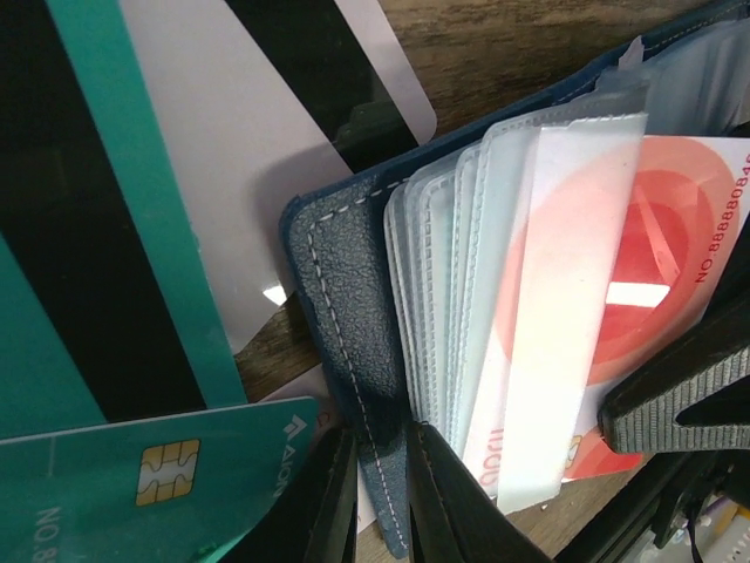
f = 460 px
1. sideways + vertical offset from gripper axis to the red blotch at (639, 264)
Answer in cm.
The gripper should go 5.0 cm right and 3.8 cm up.
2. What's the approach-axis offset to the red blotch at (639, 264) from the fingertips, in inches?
Looks like 0.4 in.
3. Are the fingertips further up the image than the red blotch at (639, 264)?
No.
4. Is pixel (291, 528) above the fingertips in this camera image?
No.
